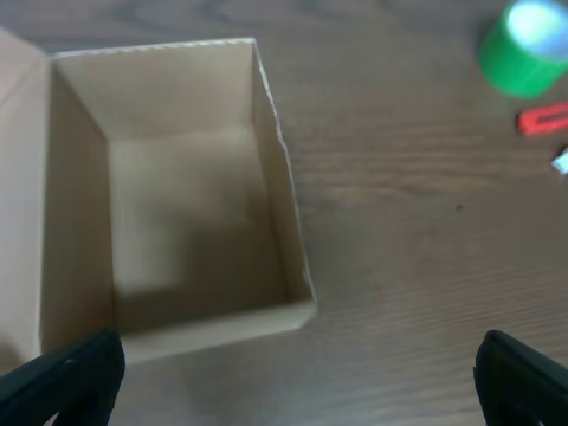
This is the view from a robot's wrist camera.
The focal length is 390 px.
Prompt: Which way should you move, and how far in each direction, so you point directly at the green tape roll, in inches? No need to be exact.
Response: right: 8, up: 2

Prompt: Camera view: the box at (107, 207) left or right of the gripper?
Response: left

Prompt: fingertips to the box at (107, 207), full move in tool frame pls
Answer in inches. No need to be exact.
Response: left: 6, down: 2, forward: 8

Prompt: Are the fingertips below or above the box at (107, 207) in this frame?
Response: below

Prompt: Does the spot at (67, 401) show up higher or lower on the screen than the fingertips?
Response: lower

